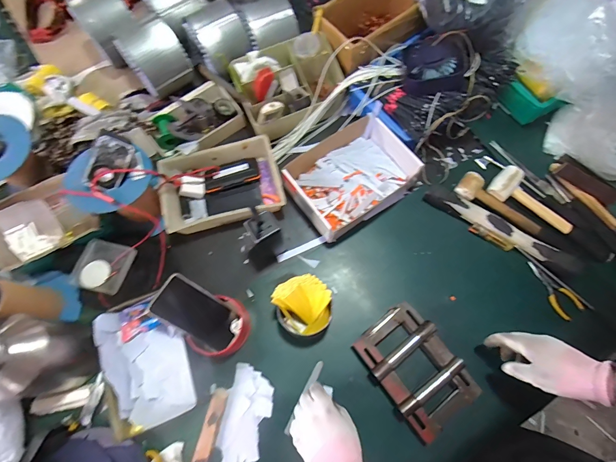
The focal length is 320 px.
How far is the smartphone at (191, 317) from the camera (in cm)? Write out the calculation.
Edges: (160, 289), (233, 337)
True span across the line of sight: about 15.5 cm
Span in the image = sqrt((233 - 160)^2 + (337 - 289)^2) = 87 px
Depth = focal length * true span / span in the image = 320 * 15.5 / 87 = 57.0 cm
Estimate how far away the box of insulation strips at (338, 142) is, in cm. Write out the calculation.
Edges: (300, 209), (404, 144)
True span across the line of sight: about 26.3 cm
Span in the image = sqrt((404 - 300)^2 + (209 - 144)^2) = 123 px
Depth = focal length * true span / span in the image = 320 * 26.3 / 123 = 68.4 cm
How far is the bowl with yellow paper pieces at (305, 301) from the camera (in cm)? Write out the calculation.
Edges: (306, 273), (306, 337)
True span across the line of sight: about 11.8 cm
Span in the image = 337 - 273 = 64 px
Depth = focal length * true span / span in the image = 320 * 11.8 / 64 = 59.0 cm
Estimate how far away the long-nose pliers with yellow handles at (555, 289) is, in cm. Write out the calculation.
Edges: (531, 261), (581, 310)
True span across the line of sight: about 13.7 cm
Span in the image = sqrt((581 - 531)^2 + (310 - 261)^2) = 70 px
Depth = focal length * true span / span in the image = 320 * 13.7 / 70 = 62.6 cm
